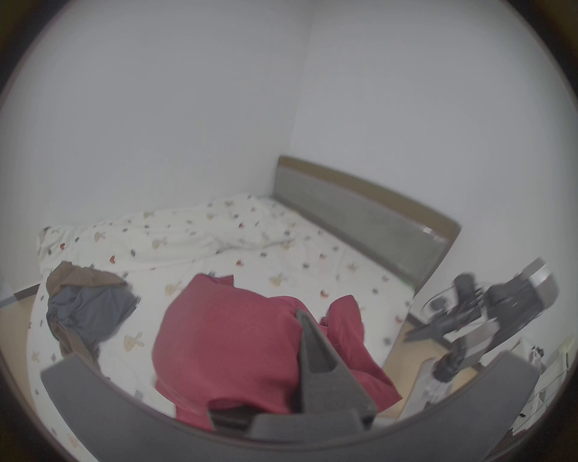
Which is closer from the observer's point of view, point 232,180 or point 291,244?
point 291,244

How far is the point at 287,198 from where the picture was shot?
147.1cm

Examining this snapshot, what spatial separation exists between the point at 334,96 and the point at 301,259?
1284 mm

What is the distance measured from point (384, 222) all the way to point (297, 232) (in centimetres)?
56.8

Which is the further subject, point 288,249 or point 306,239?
point 306,239

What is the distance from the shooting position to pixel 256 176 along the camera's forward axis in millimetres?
1364

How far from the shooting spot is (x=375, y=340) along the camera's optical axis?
0.481 m

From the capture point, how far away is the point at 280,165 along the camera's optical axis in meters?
1.436

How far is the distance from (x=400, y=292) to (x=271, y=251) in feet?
2.502

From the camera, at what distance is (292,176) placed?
134.4cm

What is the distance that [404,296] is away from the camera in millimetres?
687

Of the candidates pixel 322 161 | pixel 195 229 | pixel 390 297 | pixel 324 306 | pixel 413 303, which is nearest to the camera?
pixel 324 306

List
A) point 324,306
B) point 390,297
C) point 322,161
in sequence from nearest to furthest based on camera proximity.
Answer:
point 324,306 < point 390,297 < point 322,161

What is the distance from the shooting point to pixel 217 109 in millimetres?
857

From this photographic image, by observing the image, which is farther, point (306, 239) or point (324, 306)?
point (306, 239)

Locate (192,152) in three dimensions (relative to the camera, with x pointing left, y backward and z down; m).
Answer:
(0.661, -0.898, -0.539)

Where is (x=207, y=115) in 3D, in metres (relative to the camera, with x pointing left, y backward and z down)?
(0.551, -0.837, -0.785)

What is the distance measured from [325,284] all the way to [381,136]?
100.7cm

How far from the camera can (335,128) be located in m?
1.076

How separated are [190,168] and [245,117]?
0.570m

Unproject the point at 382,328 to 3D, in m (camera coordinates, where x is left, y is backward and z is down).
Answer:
(-0.388, -0.526, 0.407)

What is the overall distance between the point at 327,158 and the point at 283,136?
0.501 metres

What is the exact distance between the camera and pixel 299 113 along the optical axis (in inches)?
50.21
